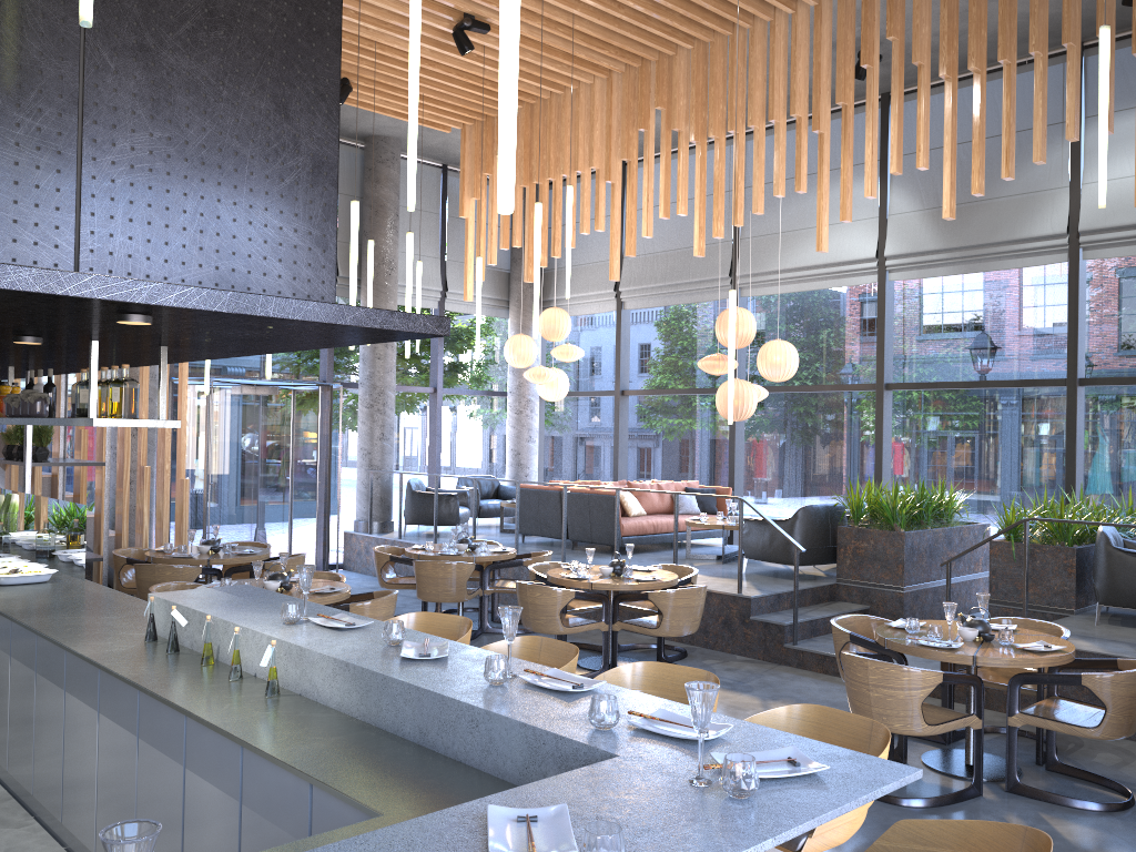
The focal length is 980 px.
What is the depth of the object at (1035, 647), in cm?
552.8
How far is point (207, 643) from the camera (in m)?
4.061
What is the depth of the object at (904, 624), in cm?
612.4
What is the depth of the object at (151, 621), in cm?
448.3
